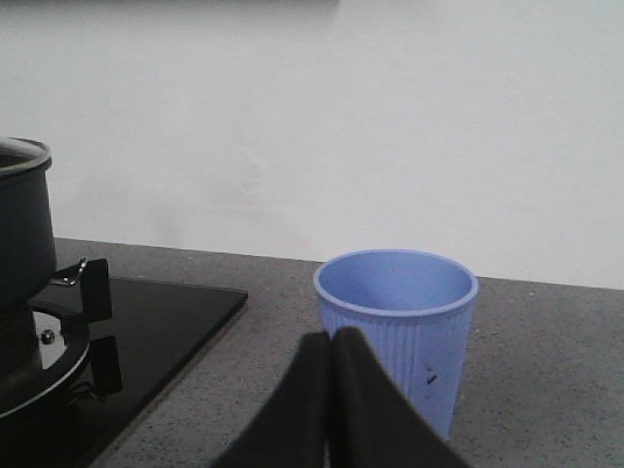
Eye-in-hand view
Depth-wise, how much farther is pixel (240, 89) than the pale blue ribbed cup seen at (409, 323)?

About 0.323 m.

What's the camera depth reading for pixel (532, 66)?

About 0.494 m.

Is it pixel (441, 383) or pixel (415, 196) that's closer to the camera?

Pixel (441, 383).

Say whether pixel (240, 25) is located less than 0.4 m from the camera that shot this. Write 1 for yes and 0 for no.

0

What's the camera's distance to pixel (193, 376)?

About 0.407 m.

